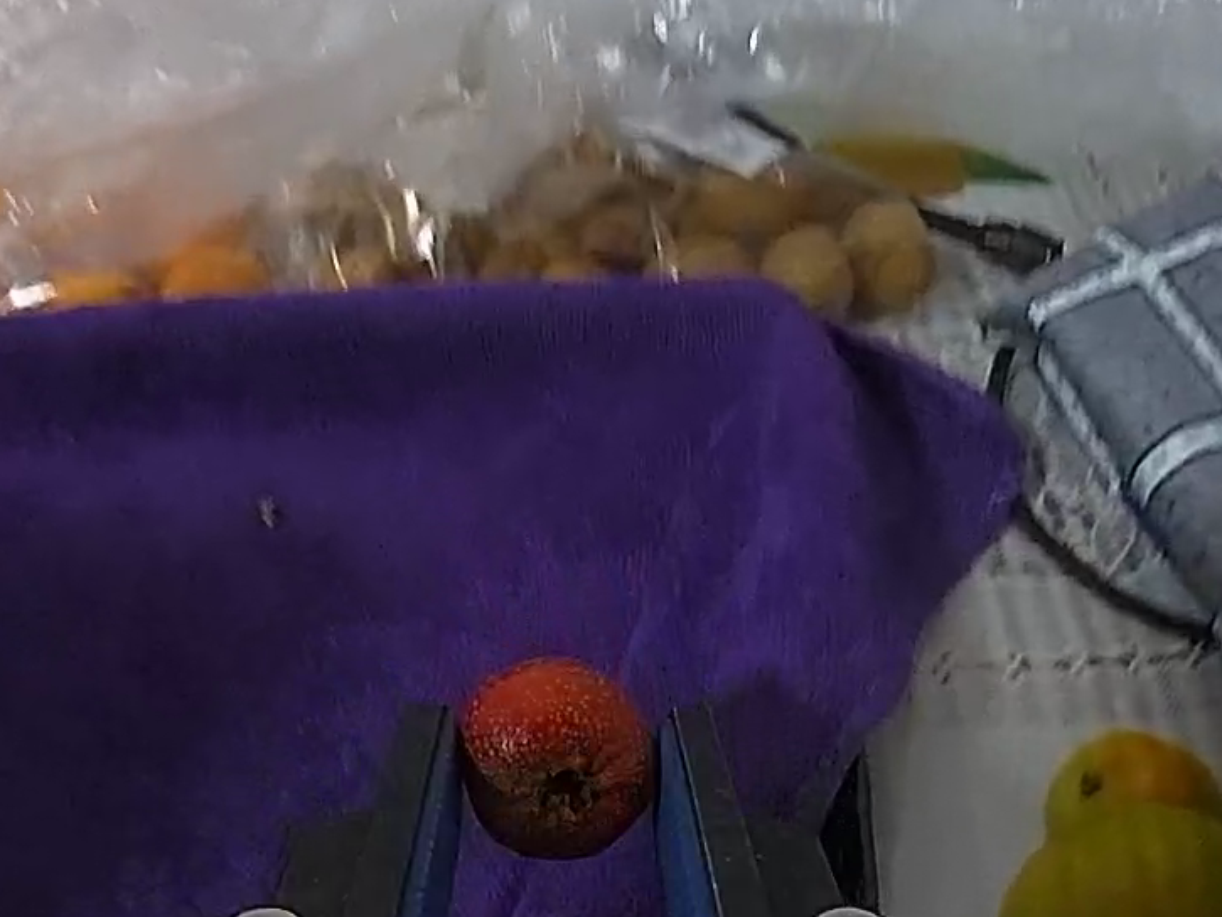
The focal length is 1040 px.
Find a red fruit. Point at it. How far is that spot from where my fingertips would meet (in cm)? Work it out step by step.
Where the fingertips would meet: at (562, 760), depth ≈ 12.9 cm
Red fruit: at (553, 757), depth ≈ 10.9 cm
Ahead = object depth - fingertip depth = 10.9 - 12.9 = -2.0 cm
Right of the fingertips ≈ -0.1 cm
Down from the fingertips ≈ -0.6 cm
Distance = sqrt(ahead^2 + right^2 + down^2) = sqrt((-2.0)^2 + (-0.1)^2 + (-0.6)^2) = 2.1 cm
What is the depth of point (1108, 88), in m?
0.20
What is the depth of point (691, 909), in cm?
8.7
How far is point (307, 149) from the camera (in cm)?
23.4
